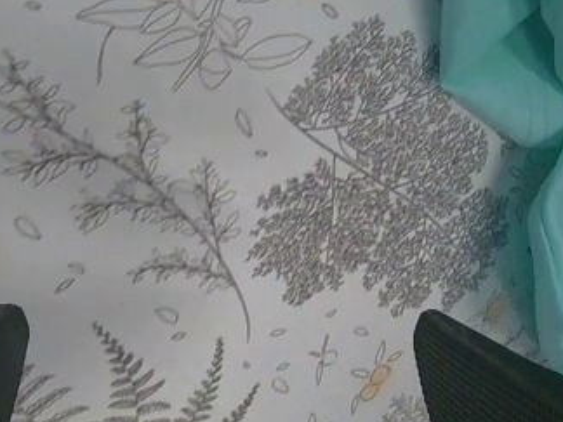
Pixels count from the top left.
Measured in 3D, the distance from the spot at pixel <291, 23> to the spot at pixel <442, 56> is 5.3 cm.
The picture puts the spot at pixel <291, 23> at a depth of 17.9 cm.
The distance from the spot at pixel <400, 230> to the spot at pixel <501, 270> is 6.6 cm.
